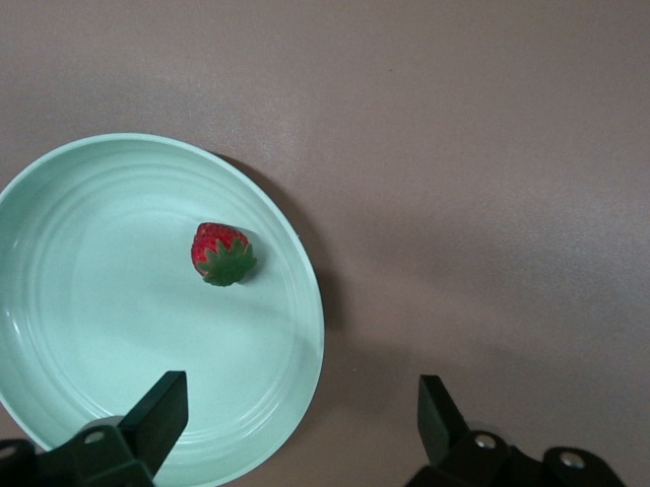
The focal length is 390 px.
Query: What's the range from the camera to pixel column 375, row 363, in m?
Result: about 0.226 m
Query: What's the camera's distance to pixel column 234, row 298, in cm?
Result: about 22.4 cm
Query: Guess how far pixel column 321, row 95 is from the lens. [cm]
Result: about 20.6 cm
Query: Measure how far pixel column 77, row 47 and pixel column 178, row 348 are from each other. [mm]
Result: about 178 mm
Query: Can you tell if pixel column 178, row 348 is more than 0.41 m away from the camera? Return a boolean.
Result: false
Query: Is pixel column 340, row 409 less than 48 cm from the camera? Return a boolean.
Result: true
